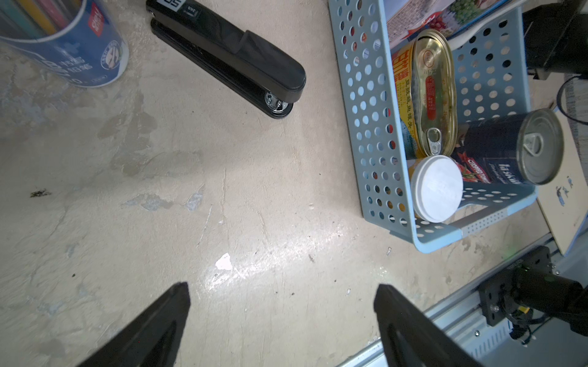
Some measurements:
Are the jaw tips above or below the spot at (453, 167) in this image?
The jaw tips appear below the spot at (453, 167) in the image.

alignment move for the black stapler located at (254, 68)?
Roughly 26 mm to the left and 87 mm up.

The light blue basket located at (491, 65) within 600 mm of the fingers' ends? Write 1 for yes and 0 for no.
1

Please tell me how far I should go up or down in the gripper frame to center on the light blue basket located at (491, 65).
The gripper's vertical error to the light blue basket located at (491, 65), expressed in its own frame, is 90 mm up.

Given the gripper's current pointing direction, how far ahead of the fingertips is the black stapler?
Still 133 mm.

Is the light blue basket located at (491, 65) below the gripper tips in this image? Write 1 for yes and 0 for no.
0.

